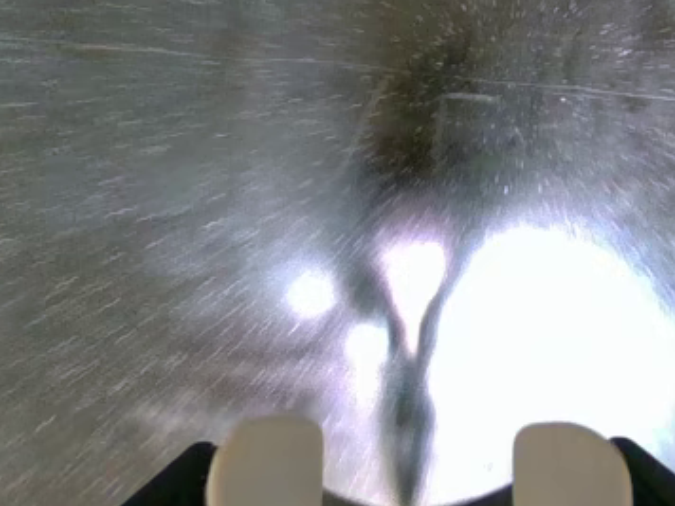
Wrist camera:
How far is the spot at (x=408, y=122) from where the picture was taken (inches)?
6.6 inches or so.
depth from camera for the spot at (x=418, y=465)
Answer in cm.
Somewhere near 19.7 centimeters.
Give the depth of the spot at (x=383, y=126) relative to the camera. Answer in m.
0.169 meters or so.
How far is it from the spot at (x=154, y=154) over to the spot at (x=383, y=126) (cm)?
approx 6.5 centimeters
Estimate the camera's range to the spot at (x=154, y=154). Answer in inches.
7.0 inches from the camera.
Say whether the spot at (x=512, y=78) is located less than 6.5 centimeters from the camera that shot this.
no
